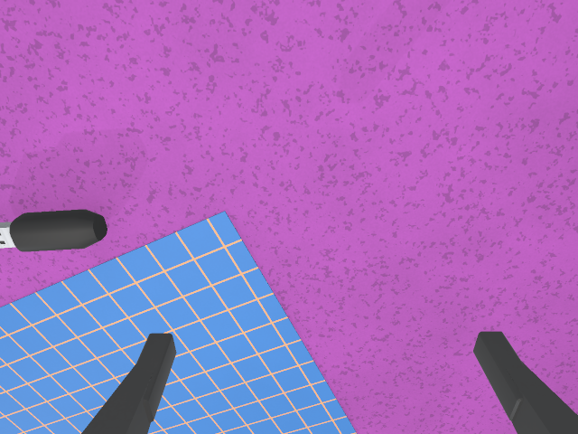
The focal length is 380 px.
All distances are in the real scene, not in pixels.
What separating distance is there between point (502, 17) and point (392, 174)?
2.15 inches

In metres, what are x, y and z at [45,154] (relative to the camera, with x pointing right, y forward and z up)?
(-0.084, 0.130, 0.022)

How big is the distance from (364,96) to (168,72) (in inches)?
2.44

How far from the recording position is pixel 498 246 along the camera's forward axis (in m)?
0.14

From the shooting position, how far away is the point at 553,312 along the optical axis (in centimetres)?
15.6

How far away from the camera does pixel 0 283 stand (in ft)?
0.51

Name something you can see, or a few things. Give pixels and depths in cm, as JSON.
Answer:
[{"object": "plug", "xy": [53, 231], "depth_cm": 12.9}]

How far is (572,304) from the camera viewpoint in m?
0.15

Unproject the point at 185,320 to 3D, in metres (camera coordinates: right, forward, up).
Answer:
(-0.044, 0.161, -0.044)

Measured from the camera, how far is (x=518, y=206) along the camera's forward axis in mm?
135

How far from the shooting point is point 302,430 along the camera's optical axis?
0.19 m

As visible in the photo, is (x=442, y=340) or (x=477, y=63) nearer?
(x=477, y=63)

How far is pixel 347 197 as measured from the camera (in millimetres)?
135

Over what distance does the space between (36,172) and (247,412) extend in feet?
0.47

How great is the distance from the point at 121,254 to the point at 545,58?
160mm

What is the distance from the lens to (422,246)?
0.14m

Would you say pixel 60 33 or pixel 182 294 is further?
pixel 182 294

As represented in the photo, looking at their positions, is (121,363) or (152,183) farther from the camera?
(121,363)
